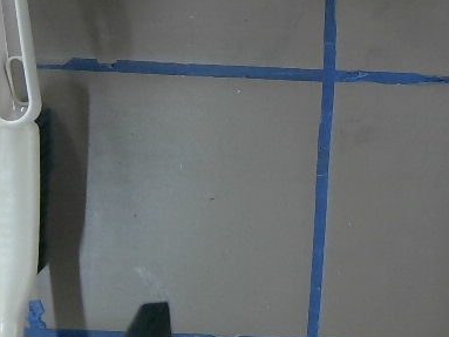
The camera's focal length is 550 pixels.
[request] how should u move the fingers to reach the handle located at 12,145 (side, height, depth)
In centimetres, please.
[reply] Left: 22.0 centimetres, then up: 0.9 centimetres, then forward: 24.5 centimetres.
